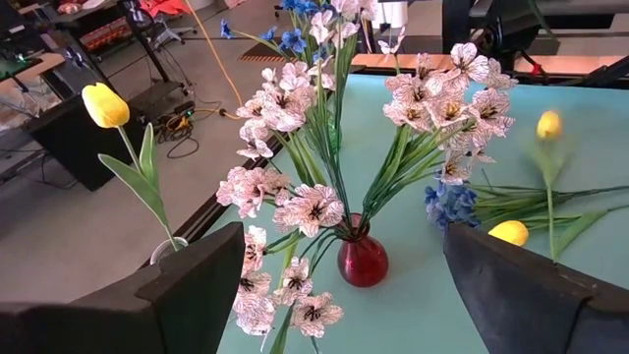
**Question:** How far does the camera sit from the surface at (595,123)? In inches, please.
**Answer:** 20.5 inches

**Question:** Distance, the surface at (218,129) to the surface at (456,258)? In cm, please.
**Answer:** 274.1 centimeters

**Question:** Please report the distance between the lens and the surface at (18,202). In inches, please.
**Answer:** 103.7 inches

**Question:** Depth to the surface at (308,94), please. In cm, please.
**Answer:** 35.9 centimeters

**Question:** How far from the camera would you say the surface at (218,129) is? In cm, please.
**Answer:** 265.9 centimeters

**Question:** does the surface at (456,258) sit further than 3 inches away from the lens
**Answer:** Yes

